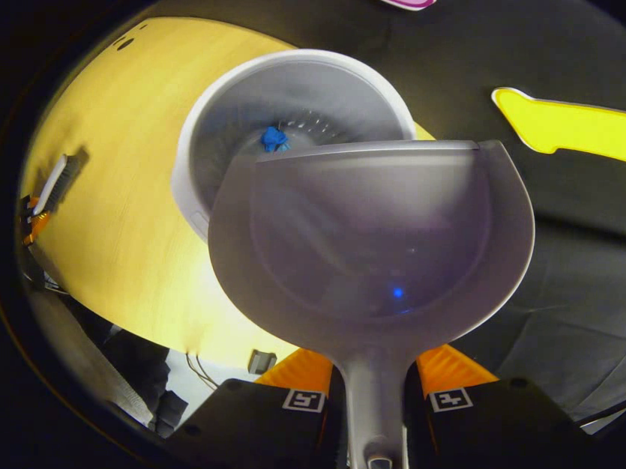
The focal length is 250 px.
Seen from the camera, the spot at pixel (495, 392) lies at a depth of 4.9 cm.
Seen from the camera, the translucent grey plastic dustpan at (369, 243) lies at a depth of 15.7 cm.
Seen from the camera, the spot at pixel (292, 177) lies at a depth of 17.3 cm.
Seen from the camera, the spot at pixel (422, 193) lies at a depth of 14.9 cm.
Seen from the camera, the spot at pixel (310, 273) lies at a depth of 16.2 cm.
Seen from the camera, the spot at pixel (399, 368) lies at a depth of 9.1 cm.
